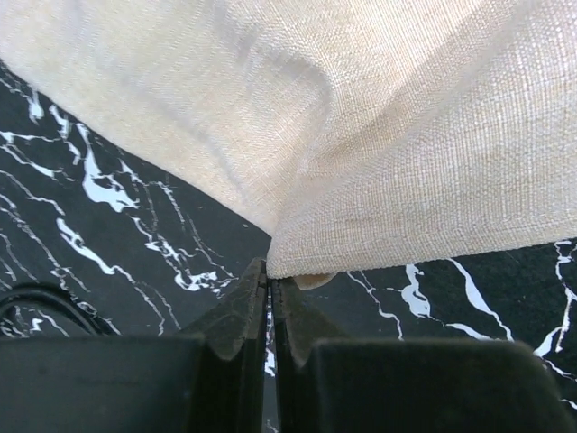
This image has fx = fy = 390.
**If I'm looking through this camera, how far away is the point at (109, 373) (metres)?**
About 0.03 metres.

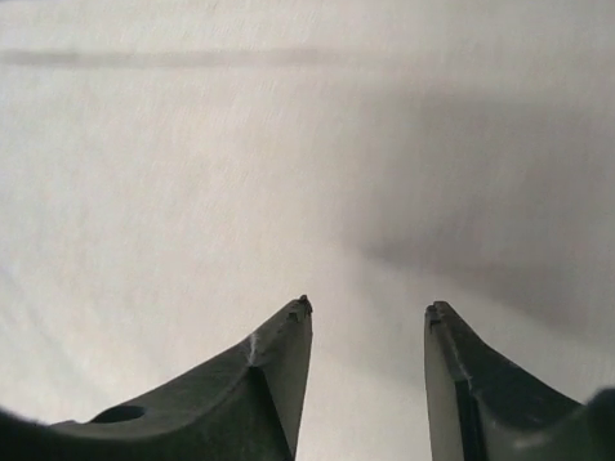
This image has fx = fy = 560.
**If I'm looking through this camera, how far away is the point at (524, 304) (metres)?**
About 0.15 metres.

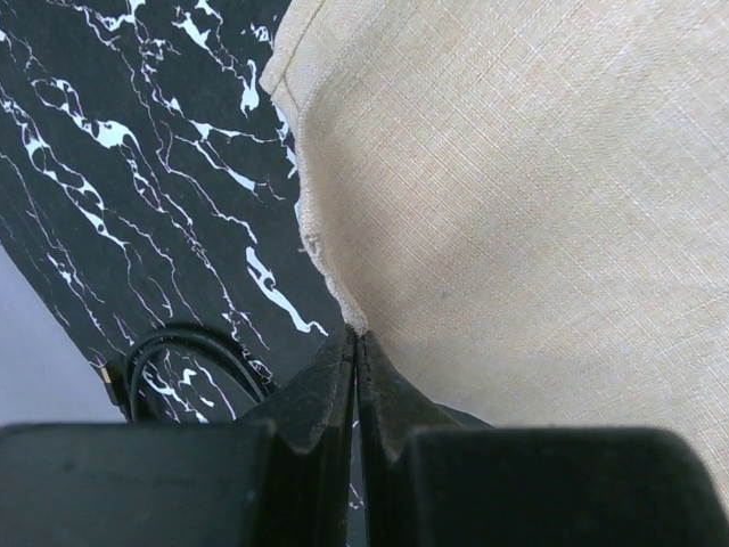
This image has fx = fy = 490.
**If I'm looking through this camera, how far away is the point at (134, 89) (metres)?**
About 0.25 metres.

